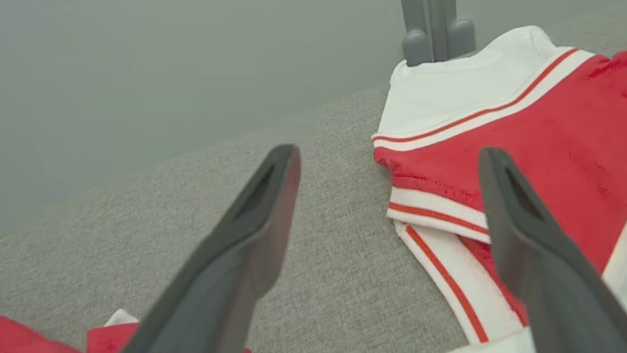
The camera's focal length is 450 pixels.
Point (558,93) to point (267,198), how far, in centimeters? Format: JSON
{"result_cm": 23.5}
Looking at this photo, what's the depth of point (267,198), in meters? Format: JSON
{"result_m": 0.092}
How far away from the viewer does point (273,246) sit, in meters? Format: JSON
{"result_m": 0.090}
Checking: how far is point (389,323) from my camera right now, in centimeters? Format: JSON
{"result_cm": 20.1}
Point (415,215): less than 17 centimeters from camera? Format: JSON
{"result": false}
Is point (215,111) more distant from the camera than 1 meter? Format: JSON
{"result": false}
